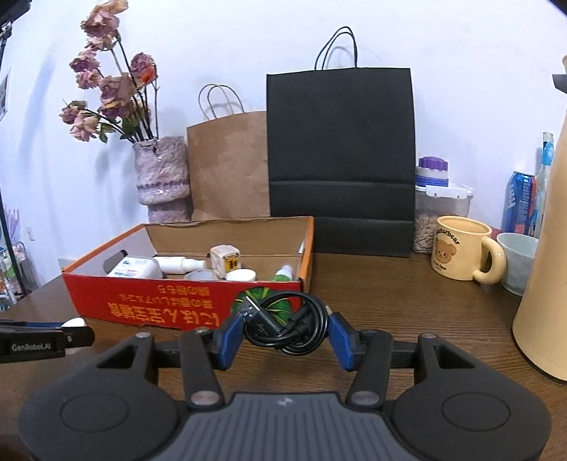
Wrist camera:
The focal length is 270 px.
<question>What's farther from the viewpoint: the surface at column 492, row 249 or the surface at column 183, row 141?</question>
<answer>the surface at column 183, row 141</answer>
<question>What is the true 3D distance from the surface at column 468, row 321 to the surface at column 492, row 249?</question>
<answer>4.6 inches</answer>
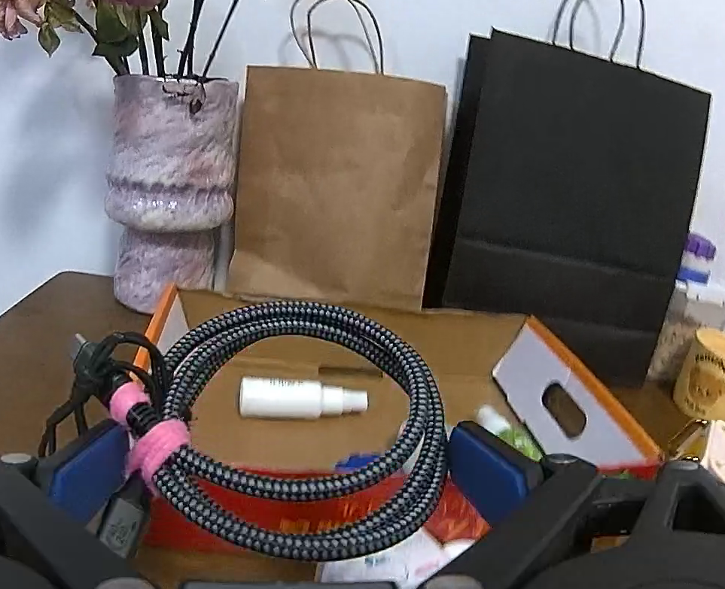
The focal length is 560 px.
<question>What's farther from the viewpoint: the brown paper bag seen at column 339, row 186 or the white spray bottle seen at column 295, row 397?</question>
<answer>the brown paper bag</answer>
<question>What is the true 3D distance from the brown paper bag seen at column 339, row 186 to the white spray bottle seen at column 295, row 397?</question>
<answer>9.2 inches</answer>
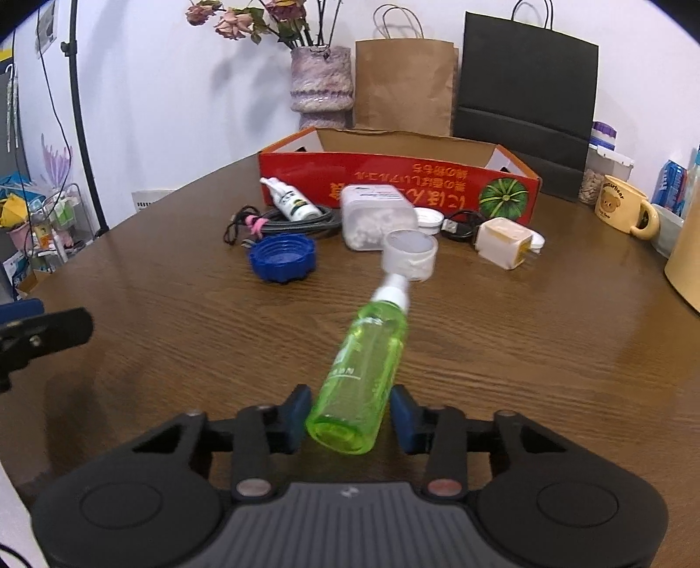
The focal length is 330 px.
<question>What's farther from the viewpoint: the green bottle seen at column 363, row 372 or the blue cap seen at column 282, row 258?</question>
<answer>the blue cap</answer>
<question>What is the true 3D distance from the cotton-swab tub seen at column 376, row 221 to the red box seen at column 394, row 179?</question>
<answer>3.5 inches</answer>
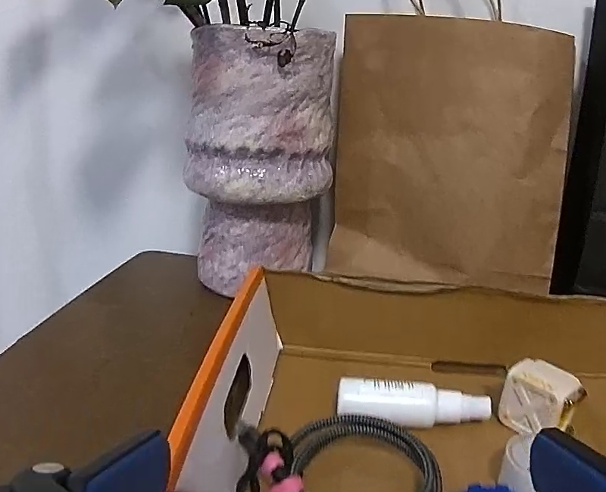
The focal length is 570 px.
<question>What's farther from the viewpoint: the surface at column 387, row 460 or the surface at column 220, row 67?</question>
<answer>the surface at column 220, row 67</answer>
<question>What is the true 3D distance from the surface at column 381, row 66 to the surface at column 47, row 220?</question>
<answer>18.4 inches</answer>
